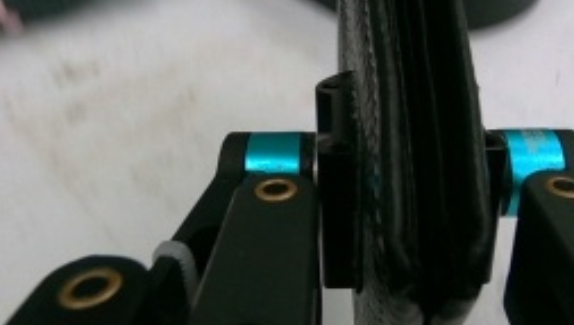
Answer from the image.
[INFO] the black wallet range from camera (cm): 7.2
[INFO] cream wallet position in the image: no cream wallet visible
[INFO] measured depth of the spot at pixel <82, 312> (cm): 5.9
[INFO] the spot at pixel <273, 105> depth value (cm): 22.5
